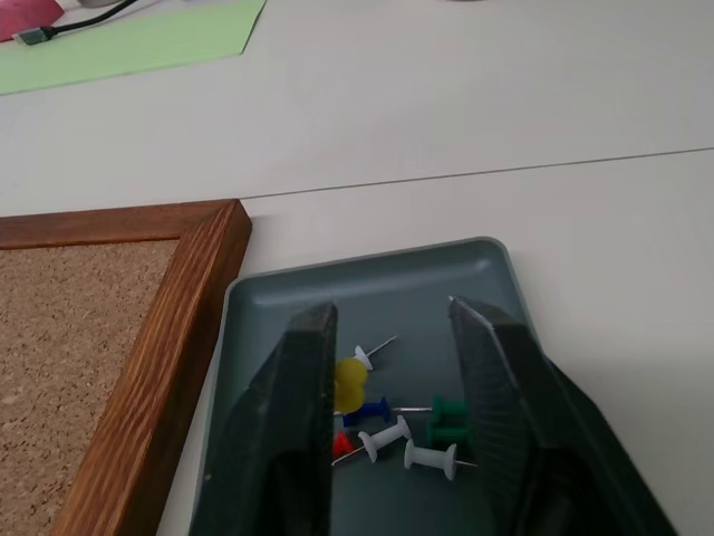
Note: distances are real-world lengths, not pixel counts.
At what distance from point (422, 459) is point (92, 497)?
0.091 m

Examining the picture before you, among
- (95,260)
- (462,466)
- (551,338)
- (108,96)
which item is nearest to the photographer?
(462,466)

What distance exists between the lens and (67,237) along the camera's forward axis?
19.4cm

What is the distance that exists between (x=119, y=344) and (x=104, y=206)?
105 millimetres

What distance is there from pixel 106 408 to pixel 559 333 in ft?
0.474

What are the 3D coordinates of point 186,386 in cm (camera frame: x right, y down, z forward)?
(-5.4, 3.9, 14.3)

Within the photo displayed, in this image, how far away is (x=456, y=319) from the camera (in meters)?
0.094

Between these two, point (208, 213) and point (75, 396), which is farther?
point (208, 213)

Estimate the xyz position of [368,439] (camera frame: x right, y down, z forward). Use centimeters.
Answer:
(0.5, 4.8, 12.3)

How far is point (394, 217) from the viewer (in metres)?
0.188

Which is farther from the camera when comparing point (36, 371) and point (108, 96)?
point (108, 96)

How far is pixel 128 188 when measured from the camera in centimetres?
23.3

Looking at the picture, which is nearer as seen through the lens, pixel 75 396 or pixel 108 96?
pixel 75 396

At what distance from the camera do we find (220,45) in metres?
0.331

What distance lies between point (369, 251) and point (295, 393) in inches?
4.66

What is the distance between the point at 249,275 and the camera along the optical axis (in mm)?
162

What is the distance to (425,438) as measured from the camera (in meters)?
0.124

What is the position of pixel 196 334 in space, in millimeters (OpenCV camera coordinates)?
(-53, 23, 151)

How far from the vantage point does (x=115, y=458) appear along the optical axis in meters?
0.124

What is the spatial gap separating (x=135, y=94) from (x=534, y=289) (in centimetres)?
29.2

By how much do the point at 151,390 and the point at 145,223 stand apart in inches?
3.31

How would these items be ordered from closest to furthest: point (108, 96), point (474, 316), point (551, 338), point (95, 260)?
point (474, 316)
point (551, 338)
point (95, 260)
point (108, 96)

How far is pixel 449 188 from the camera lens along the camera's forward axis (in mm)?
193
